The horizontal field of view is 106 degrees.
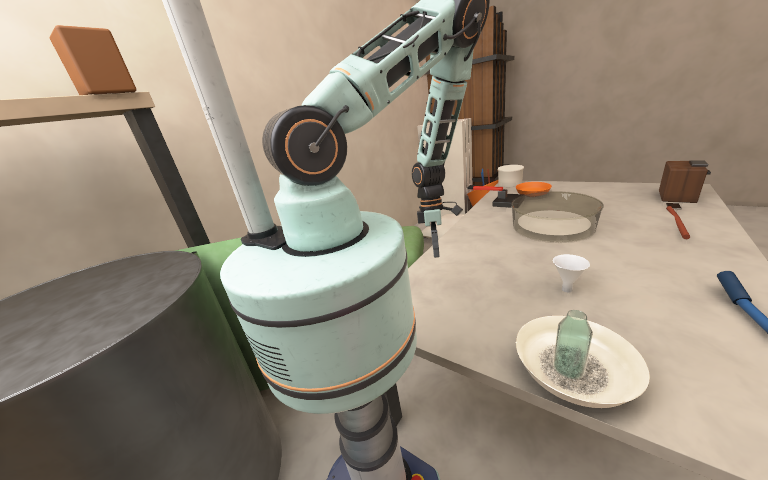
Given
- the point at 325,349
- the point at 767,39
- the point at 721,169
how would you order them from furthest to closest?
the point at 721,169, the point at 767,39, the point at 325,349

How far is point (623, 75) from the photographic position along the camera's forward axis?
273.4 centimetres

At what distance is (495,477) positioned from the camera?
1083 mm

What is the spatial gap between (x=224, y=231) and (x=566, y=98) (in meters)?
3.459

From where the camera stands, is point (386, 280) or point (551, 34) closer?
point (386, 280)

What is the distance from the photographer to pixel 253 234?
1.941 feet

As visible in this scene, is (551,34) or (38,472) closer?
(38,472)

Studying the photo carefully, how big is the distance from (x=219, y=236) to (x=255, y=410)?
950mm

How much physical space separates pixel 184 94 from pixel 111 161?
451mm

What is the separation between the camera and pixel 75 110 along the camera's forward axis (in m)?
0.890

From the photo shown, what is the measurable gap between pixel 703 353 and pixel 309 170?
42.53 inches

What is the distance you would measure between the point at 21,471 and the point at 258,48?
1.889 meters

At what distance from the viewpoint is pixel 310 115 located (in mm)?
442

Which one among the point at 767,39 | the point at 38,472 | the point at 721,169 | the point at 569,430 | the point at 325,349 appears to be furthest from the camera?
the point at 721,169

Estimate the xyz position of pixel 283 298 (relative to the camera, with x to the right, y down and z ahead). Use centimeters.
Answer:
(-14.1, 8.2, 40.8)

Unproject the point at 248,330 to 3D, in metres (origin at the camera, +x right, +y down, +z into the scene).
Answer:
(-0.223, 0.149, 0.478)

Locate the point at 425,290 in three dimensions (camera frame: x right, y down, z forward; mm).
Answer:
(170, 207, 1189)

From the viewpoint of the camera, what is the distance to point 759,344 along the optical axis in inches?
29.93

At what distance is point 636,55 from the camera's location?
263.2 cm

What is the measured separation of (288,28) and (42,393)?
2.011m

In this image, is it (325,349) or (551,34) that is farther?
(551,34)

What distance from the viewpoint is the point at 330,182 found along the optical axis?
496mm

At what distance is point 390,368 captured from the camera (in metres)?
0.524
